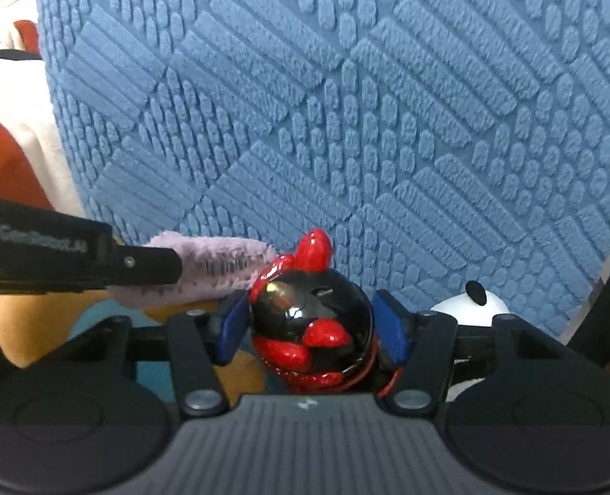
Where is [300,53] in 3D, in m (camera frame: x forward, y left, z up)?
(0.113, 0.002, 0.068)

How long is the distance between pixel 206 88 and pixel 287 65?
4.6 centimetres

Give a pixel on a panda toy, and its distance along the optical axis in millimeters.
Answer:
(471, 304), 154 millimeters

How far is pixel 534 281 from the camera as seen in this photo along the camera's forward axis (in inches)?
5.84

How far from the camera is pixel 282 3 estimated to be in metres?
0.107

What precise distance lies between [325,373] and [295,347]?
0.050 feet

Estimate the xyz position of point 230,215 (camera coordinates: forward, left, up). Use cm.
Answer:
(17.8, 3.8, 1.6)

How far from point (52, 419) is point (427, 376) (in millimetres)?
74

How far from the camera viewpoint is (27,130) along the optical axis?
206 mm

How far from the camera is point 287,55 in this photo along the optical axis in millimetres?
116

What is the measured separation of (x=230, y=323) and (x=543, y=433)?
8.7cm

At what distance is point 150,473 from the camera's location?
42mm

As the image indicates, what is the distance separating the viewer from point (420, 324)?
0.319ft

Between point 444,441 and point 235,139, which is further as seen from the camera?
point 235,139

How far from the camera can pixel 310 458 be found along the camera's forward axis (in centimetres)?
4.8

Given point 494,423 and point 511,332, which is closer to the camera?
point 494,423

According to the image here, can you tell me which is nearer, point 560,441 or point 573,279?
point 560,441

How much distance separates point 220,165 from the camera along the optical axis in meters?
0.162
